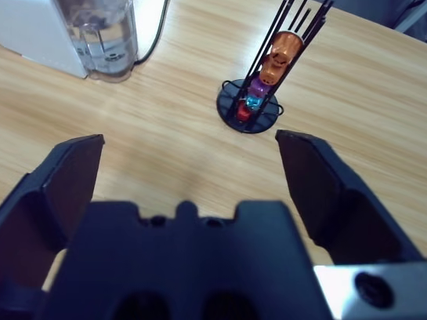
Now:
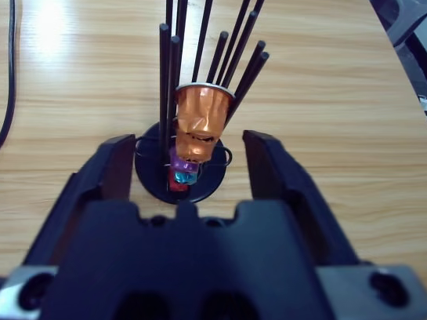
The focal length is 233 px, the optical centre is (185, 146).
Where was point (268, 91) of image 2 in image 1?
[325, 87]
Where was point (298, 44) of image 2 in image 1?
[362, 63]
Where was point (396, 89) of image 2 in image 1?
out of view
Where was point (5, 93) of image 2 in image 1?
[154, 31]
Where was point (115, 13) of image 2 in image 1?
[233, 5]
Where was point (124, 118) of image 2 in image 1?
[219, 70]
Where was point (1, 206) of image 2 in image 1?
[137, 92]
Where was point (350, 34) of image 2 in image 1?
[410, 71]
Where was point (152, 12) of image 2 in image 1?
[259, 10]
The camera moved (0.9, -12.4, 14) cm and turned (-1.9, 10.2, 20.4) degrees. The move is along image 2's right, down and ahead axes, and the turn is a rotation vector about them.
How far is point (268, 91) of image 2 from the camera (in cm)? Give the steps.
Same point in image 1: (325, 87)
Lens distortion: small
Without the rotation = (325, 87) rotated by (1.9, -10.2, -20.4) degrees = (248, 48)
Parallax in y = 48 - 91 = -43 px
Pixels from centre = 48 - 146 = -98 px
Depth = (focal length * move down - pixels from centre * move ahead) / parallax = (233 * (-12.4) - (-98) * 14) / (-43) = (-2889.2 - (-1372)) / (-43) = -1517.2 / (-43) = 35.3 cm
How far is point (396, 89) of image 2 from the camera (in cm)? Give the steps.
Same point in image 1: out of view, so can't triangulate
Depth by eye ~ 38.2 cm
